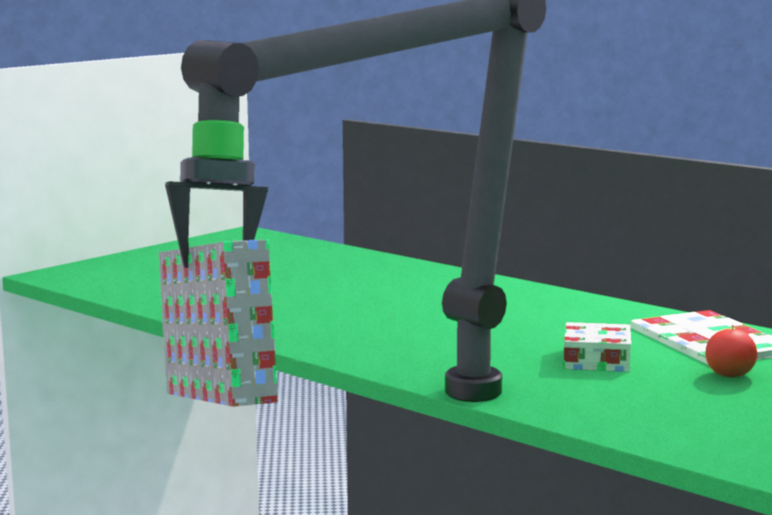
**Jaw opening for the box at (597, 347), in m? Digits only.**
0.10

